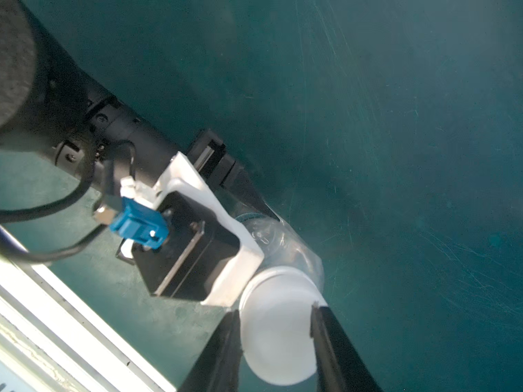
The lateral move that lines the hand up with the white bottle cap at (278,328) is 0.3 centimeters to the right.
In the tool frame, the up-or-down offset from the tool line to the white bottle cap at (278,328) is 0.4 centimeters down.
